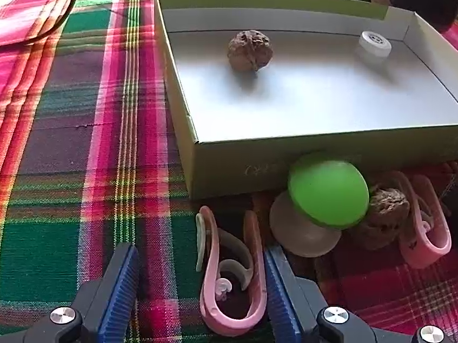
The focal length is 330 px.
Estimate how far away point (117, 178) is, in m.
0.150
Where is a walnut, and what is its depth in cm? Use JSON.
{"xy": [250, 50], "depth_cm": 18.8}
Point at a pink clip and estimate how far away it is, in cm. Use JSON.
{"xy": [232, 280], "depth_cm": 12.2}
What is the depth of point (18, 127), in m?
0.166
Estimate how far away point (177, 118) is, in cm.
15.2
